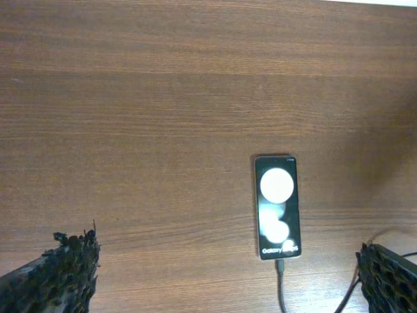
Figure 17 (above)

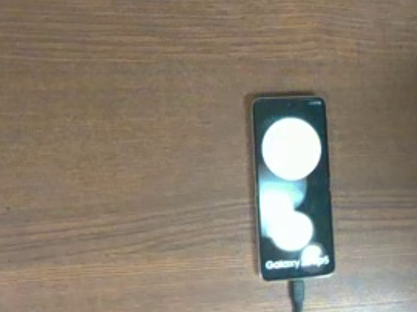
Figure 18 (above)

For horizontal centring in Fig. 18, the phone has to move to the left.
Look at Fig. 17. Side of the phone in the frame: right.
